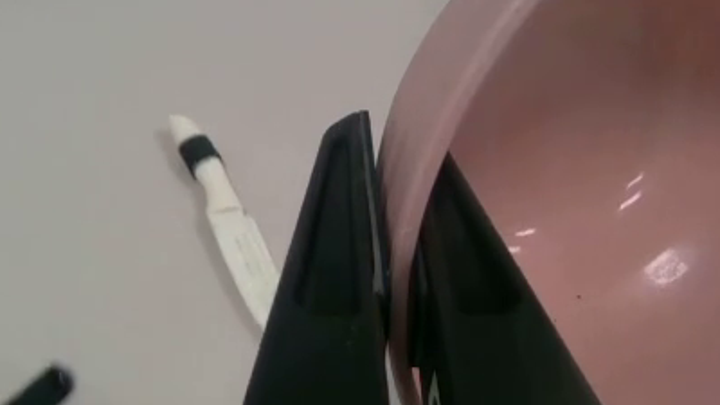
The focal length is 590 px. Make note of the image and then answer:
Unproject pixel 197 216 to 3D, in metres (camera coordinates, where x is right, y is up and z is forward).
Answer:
(-0.100, -0.009, 0.354)

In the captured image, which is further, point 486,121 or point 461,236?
point 486,121

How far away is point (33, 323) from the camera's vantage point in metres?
0.28

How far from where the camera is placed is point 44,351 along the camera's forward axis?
0.908 ft

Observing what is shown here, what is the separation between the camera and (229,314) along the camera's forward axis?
31.1 cm

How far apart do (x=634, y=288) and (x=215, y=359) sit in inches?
7.96

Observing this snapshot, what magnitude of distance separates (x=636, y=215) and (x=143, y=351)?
0.755 ft

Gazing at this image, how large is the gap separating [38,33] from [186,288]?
0.944ft

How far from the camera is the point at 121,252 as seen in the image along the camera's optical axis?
0.32m

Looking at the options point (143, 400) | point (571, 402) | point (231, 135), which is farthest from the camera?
point (231, 135)

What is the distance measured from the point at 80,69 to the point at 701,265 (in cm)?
42.9

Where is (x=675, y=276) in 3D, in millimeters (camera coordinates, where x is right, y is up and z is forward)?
(86, -20, 165)

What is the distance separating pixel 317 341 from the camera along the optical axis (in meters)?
0.07

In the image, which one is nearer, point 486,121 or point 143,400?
point 486,121

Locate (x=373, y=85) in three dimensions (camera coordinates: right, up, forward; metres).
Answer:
(0.010, 0.099, 0.496)

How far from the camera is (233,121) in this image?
42.5 centimetres

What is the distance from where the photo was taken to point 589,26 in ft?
0.45

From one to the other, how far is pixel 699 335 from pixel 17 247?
317 millimetres

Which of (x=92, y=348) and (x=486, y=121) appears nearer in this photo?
(x=486, y=121)

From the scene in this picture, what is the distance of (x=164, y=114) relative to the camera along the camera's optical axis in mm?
417

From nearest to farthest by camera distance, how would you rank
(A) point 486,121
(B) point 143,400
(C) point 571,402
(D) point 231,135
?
(C) point 571,402, (A) point 486,121, (B) point 143,400, (D) point 231,135

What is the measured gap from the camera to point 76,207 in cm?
34.0

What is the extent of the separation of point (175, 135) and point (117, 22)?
0.17 meters
